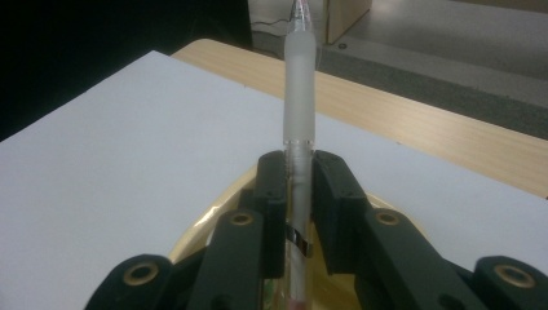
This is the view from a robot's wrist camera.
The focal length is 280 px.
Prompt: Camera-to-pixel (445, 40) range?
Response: 1.66 meters

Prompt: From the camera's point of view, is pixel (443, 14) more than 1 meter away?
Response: yep

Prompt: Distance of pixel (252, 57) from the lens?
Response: 0.45 meters

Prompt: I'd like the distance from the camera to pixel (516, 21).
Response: 1.72 meters

